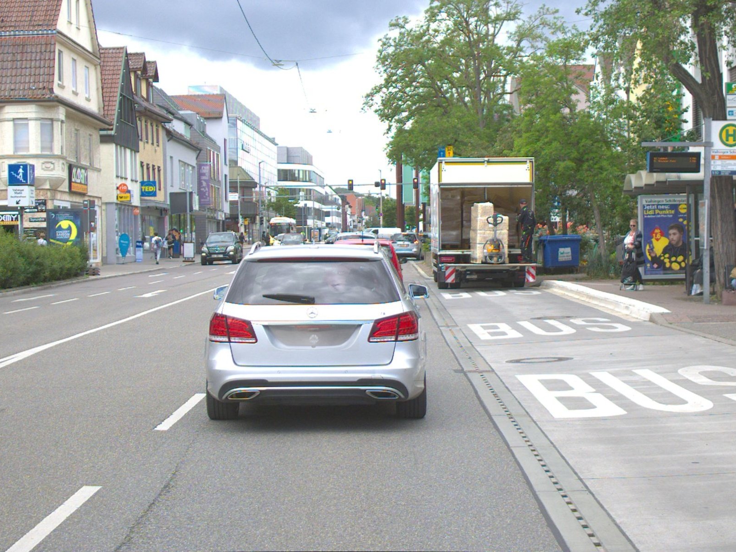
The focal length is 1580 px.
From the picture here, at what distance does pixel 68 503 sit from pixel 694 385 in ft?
26.2

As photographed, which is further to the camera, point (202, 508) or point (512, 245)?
point (512, 245)

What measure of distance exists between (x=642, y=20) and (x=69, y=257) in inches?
1106

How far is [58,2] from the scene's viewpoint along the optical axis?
220 ft

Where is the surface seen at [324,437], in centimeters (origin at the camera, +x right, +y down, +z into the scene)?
(-33, 123, 1213)

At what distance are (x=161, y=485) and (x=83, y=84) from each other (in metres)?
62.2

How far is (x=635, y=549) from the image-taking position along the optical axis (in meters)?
7.75

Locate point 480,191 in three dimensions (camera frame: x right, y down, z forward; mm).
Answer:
(3384, -2546, 47682)

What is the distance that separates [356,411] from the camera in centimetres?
1215

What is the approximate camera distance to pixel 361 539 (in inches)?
317

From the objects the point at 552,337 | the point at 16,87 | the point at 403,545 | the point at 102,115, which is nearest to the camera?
the point at 403,545

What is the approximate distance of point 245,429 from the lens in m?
12.6

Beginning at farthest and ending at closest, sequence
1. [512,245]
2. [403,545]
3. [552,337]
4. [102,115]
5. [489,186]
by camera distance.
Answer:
[102,115], [489,186], [512,245], [552,337], [403,545]

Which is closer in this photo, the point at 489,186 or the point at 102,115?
the point at 489,186

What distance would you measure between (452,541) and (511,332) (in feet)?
53.6

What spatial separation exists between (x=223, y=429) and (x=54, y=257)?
37.7 metres

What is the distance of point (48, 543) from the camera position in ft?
25.8

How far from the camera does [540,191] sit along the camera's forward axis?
4886cm

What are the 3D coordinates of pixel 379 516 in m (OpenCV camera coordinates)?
(0.07, 1.33, 8.76)

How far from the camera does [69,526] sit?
8429 mm

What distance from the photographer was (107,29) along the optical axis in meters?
75.5

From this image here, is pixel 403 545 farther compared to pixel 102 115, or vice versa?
pixel 102 115

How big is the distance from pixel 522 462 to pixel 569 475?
0.61 m
